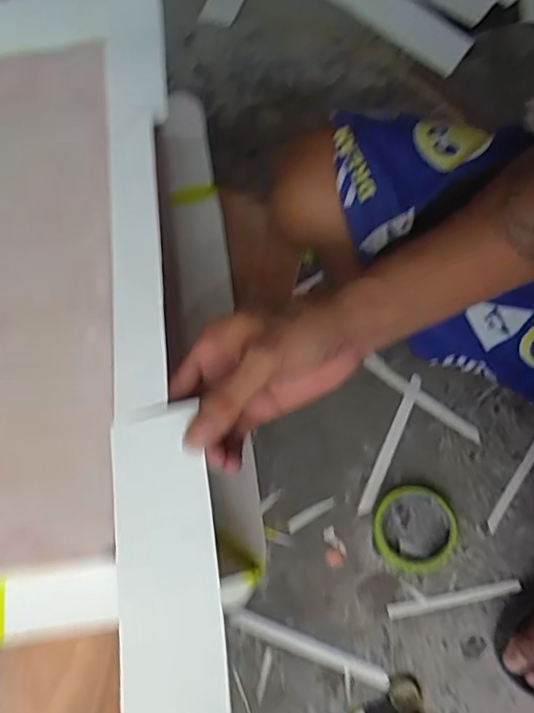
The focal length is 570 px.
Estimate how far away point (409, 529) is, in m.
0.651
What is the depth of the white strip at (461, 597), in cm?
64.5
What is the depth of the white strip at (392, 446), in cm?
71.3
